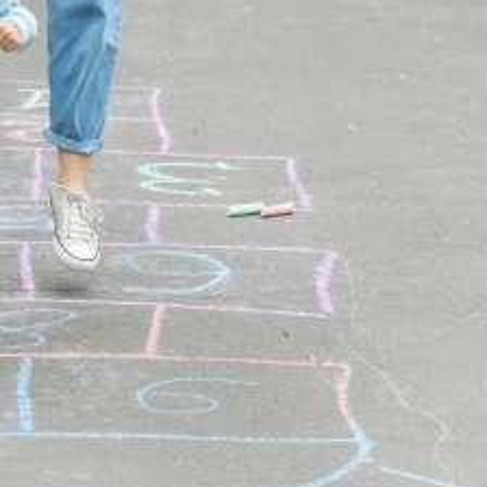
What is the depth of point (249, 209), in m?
6.094
